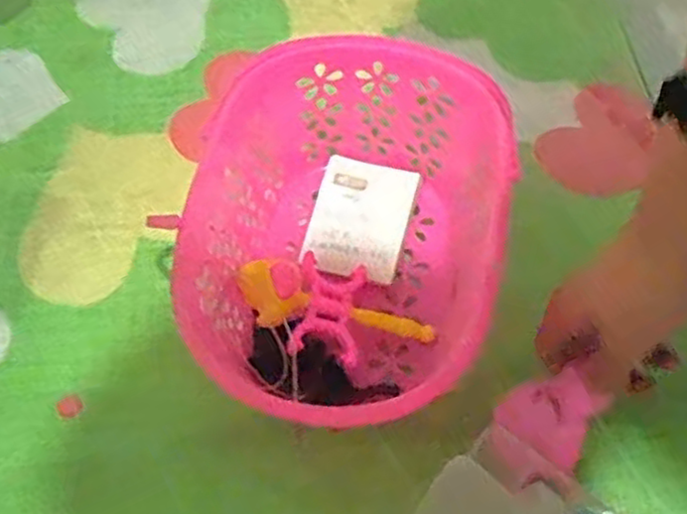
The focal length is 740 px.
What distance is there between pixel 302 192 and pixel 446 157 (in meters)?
0.115

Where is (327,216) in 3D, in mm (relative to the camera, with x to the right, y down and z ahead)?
(-12, -30, 560)

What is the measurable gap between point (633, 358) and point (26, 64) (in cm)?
54.7

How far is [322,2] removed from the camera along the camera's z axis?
0.722 m

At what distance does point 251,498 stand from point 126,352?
0.136 metres

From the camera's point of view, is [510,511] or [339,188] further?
[339,188]

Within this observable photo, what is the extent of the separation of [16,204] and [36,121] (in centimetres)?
8.7

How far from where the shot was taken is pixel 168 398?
1.689ft

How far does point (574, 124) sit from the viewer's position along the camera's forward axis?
65.2cm

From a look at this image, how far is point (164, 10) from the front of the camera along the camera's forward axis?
69.8 cm

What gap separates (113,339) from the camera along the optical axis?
52.9 cm

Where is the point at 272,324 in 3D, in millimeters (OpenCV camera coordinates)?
(-47, 45, 489)

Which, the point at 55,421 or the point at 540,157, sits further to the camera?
the point at 540,157

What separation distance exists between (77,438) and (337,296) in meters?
0.197

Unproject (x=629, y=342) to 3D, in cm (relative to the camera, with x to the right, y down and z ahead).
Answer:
(16.5, 5.0, 42.9)

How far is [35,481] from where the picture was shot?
472 mm

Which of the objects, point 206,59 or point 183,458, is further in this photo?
point 206,59

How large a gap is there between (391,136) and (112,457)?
0.993ft

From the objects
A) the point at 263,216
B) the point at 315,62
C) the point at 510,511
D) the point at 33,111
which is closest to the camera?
the point at 510,511

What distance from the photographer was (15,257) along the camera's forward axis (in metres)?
0.549

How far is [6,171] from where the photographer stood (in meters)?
0.587

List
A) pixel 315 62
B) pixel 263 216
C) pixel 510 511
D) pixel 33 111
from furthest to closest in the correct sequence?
pixel 33 111 > pixel 263 216 > pixel 315 62 > pixel 510 511

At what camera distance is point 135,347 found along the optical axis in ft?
1.731
